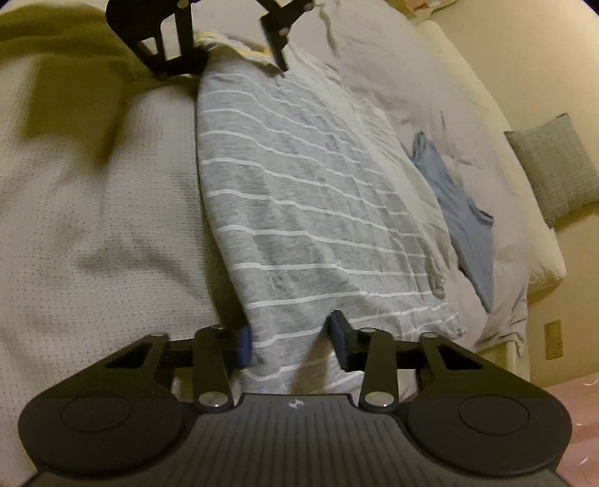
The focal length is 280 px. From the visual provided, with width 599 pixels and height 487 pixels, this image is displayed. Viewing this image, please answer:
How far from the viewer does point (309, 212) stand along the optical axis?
159 millimetres

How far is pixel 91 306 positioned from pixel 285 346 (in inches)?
3.81

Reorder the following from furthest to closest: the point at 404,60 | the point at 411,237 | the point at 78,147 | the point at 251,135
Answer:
1. the point at 404,60
2. the point at 411,237
3. the point at 251,135
4. the point at 78,147

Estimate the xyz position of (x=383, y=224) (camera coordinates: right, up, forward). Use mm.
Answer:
(70, 23, 209)

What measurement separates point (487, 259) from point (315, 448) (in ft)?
1.807

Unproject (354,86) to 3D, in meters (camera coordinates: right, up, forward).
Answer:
(0.100, 0.280, 0.395)

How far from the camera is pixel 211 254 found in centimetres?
14.1

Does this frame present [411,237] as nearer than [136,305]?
No

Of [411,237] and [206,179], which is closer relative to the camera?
[206,179]

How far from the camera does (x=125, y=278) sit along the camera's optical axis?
0.115 metres

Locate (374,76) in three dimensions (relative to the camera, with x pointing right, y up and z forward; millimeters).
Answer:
(150, 331, 422)

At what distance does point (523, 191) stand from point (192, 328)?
3.949 ft

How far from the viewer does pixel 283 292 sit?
0.137m

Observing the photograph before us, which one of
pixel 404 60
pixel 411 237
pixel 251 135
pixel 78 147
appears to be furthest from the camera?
pixel 404 60

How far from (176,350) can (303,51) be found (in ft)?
1.032

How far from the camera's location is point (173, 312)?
4.90 inches

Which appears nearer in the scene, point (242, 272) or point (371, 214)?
point (242, 272)

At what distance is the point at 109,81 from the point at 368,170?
8.30 inches

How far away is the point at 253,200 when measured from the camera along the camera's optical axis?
140 millimetres

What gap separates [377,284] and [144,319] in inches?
5.81

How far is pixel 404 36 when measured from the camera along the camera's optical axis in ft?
1.971

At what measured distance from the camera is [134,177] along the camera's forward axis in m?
0.125

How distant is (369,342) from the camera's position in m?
0.095
